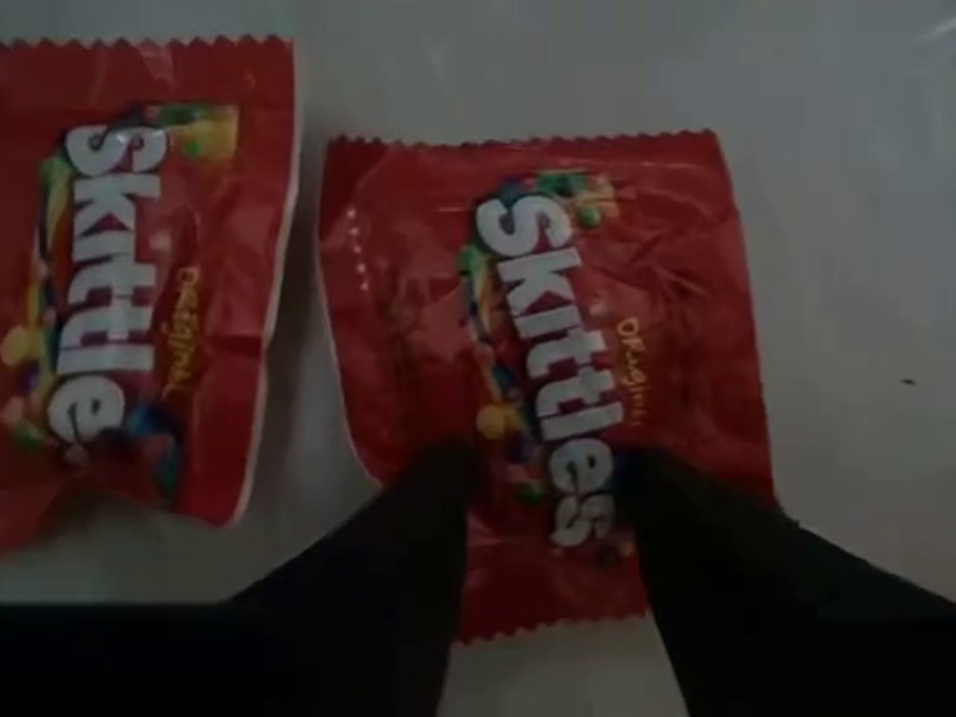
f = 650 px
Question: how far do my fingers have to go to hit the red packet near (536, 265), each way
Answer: left: 4 millimeters; up: 35 millimeters; back: 0 millimeters

